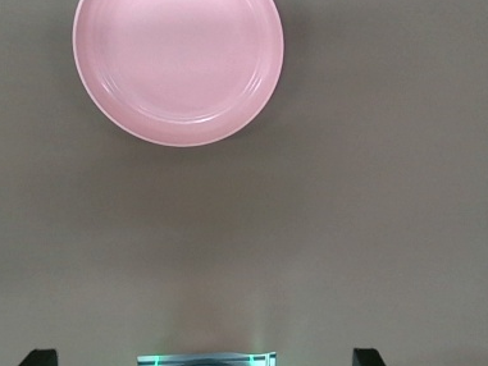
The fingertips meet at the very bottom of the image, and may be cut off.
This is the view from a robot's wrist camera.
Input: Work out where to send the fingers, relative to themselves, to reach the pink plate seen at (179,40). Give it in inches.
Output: Left 1.9 inches, up 6.4 inches, forward 13.4 inches
